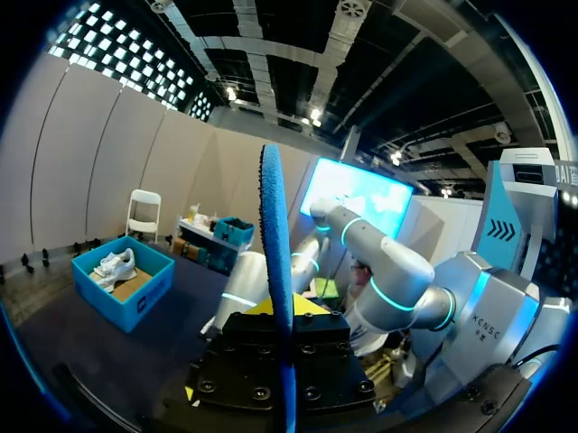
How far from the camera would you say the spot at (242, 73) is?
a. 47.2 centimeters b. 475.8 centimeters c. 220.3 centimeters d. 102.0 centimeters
b

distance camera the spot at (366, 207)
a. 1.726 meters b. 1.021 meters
a

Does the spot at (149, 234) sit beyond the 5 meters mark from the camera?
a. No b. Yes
a

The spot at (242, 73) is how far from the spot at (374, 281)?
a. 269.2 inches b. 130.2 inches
a

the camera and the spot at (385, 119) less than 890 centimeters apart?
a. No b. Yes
b

